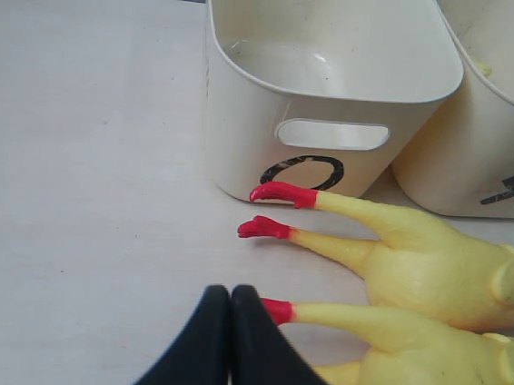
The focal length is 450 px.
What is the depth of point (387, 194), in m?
0.43
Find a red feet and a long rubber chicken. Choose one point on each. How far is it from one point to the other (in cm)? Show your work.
Red feet: pixel (303, 197), depth ≈ 31.5 cm
Long rubber chicken: pixel (424, 267), depth ≈ 29.2 cm
Offset in the image plane ≈ 8.7 cm
Depth offset = 31.5 − 29.2 = 2.3 cm
Total distance = √(offset in the image plane² + depth offset²) = √(8.7² + 2.3²) = 9.0 cm
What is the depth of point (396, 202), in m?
0.42
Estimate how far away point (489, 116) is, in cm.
31.7
